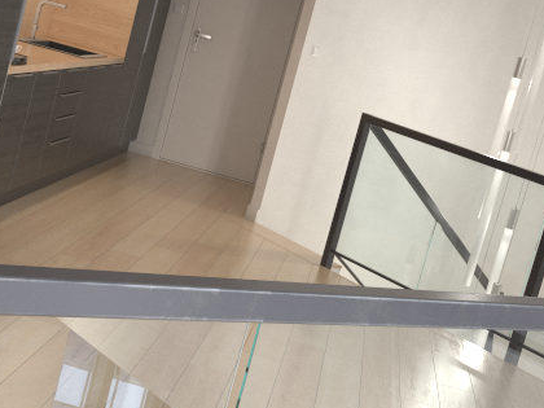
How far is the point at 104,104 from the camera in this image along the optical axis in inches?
322

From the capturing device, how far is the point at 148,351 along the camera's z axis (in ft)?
5.19

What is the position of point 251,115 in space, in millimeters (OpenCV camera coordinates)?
(-169, -739, 9611)

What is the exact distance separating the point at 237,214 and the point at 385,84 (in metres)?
1.47

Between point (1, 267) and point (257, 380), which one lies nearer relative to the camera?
point (1, 267)

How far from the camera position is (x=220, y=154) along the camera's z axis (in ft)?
31.8

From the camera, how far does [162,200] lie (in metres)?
8.01

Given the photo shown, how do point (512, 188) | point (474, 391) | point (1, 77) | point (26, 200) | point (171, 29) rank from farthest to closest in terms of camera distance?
point (171, 29) > point (26, 200) > point (512, 188) > point (1, 77) > point (474, 391)

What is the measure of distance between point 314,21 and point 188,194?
63.2 inches

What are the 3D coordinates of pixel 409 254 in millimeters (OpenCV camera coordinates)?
(810, 296, 6765)

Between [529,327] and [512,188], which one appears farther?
[512,188]

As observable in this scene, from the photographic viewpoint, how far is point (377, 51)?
8344 millimetres

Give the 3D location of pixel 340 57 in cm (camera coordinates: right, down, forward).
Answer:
(48, -104, 813)

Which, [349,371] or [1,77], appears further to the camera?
[1,77]

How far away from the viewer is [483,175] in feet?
21.0

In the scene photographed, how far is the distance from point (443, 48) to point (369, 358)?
713 centimetres

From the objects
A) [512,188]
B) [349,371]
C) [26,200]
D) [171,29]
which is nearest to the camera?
[349,371]

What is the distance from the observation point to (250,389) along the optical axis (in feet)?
5.66

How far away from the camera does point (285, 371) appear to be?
1760mm

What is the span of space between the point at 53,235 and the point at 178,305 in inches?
188

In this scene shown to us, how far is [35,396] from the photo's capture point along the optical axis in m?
1.49

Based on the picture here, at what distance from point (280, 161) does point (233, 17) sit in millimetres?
1929

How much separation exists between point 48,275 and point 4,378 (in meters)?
0.14
